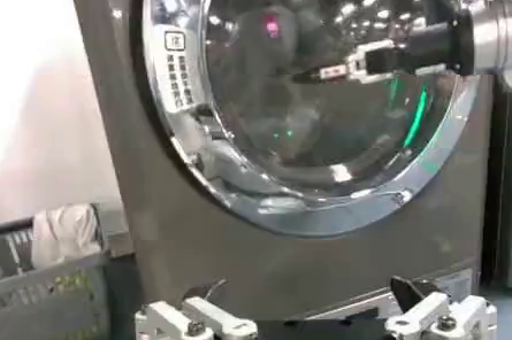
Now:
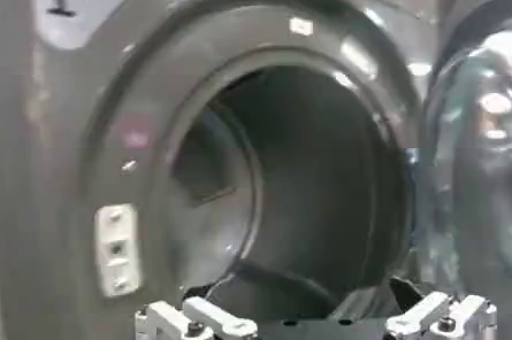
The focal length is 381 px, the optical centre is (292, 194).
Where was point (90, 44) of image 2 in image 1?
out of view
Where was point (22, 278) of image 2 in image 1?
[106, 88]
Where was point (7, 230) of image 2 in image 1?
[93, 56]
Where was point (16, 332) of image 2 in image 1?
[108, 123]
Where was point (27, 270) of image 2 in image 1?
[107, 82]
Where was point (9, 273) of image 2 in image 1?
[99, 85]
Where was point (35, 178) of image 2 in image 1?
[102, 18]
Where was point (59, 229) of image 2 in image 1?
[121, 54]
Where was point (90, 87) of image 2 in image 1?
out of view
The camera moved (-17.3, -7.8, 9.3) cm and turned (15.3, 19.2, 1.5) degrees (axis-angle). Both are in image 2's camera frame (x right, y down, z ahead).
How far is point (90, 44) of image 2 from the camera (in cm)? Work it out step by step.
In image 1: out of view, so can't triangulate
Depth by eye ≈ 30.8 cm
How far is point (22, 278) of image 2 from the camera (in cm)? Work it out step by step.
In image 1: (106, 88)
Lens distortion: small
Without the rotation = (106, 88) rotated by (-15.3, -19.2, -1.5) degrees = (-80, 187)
Shift in x = -80 - 22 = -102 px
Pixels from centre = -80 - 292 = -372 px
Depth = (focal length * move right - pixels from centre * move ahead) / shift = (381 * (-17.3) - (-372) * 9.3) / (-102) = (-6591.3 - (-3459.6)) / (-102) = -3131.7 / (-102) = 30.7 cm
